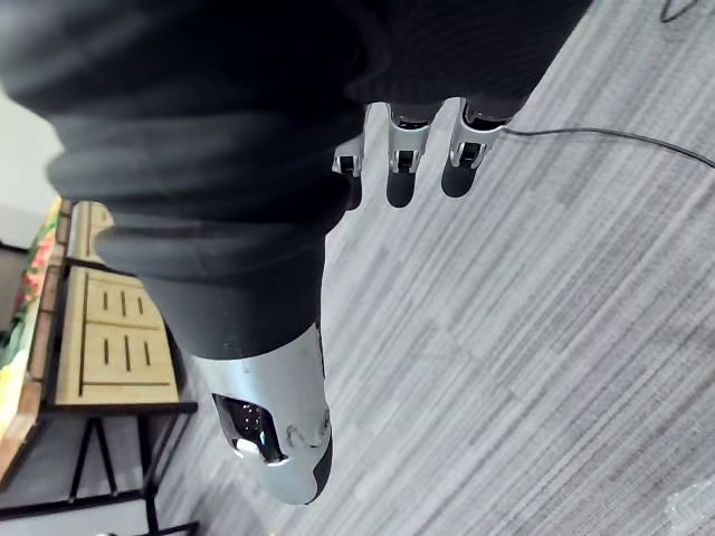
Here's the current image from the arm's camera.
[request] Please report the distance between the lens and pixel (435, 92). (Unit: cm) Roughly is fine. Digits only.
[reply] 7
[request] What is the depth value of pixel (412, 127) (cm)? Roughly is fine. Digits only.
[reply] 14
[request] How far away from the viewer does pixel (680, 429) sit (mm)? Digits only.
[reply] 470
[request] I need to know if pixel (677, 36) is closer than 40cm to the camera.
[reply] No
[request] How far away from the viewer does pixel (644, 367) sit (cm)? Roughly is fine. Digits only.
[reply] 51
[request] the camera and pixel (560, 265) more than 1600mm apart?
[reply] No
